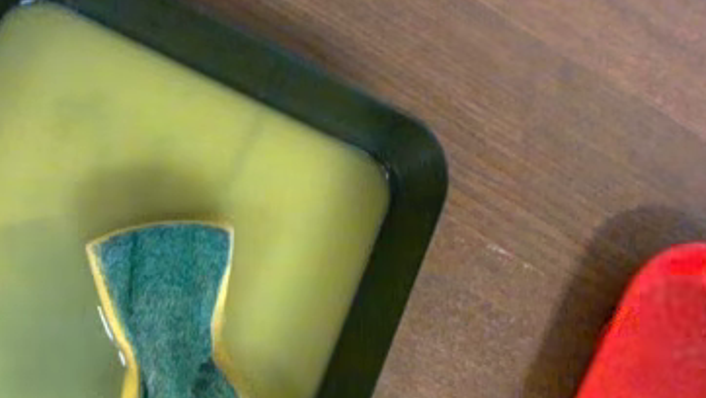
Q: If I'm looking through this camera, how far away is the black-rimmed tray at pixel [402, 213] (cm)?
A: Roughly 26.2 cm from the viewpoint.
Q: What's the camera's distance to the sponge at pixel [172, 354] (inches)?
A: 8.3 in.
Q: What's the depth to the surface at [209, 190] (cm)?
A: I'd estimate 25.2 cm.
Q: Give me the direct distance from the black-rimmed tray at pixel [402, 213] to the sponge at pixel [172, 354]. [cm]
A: Close to 10.8 cm.
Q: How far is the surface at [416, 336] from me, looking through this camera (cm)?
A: Roughly 27.8 cm from the viewpoint.
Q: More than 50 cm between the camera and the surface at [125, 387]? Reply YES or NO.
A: NO
